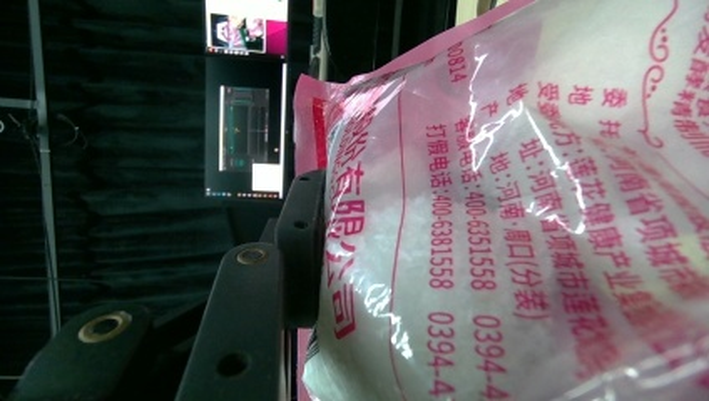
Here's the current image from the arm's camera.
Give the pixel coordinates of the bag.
(x=520, y=208)
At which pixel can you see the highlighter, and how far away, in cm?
I don't see a highlighter.
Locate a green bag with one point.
I can't see the green bag here.
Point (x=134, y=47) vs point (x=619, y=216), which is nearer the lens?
point (x=619, y=216)
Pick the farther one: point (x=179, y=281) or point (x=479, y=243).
It's point (x=179, y=281).
